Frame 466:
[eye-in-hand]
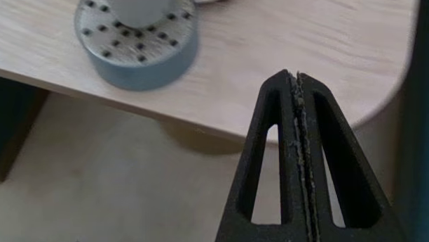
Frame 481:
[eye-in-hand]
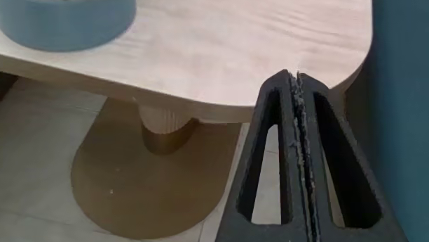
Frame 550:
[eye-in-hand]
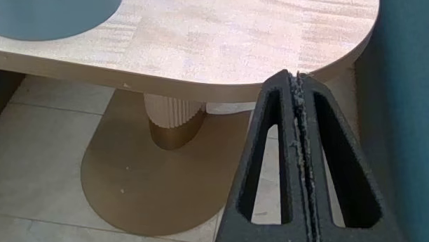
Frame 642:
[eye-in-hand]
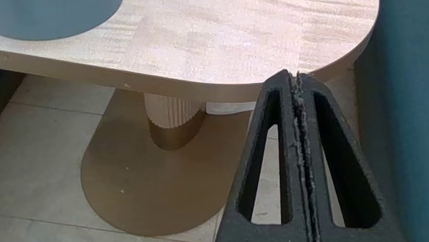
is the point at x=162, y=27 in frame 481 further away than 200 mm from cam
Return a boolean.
True
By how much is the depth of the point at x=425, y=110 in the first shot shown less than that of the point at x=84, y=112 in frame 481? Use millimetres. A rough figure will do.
417 mm
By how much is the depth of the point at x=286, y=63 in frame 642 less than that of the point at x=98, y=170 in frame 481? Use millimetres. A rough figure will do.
777 mm
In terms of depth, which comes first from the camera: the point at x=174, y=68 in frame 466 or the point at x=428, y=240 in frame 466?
The point at x=174, y=68 in frame 466
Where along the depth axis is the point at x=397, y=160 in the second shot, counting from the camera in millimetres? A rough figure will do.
Around 731 mm
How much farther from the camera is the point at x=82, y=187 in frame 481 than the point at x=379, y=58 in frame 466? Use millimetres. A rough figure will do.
612 mm
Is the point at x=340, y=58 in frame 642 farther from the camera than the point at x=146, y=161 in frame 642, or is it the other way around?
The point at x=146, y=161 in frame 642
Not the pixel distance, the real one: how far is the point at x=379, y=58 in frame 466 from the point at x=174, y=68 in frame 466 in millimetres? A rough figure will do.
Around 218 mm
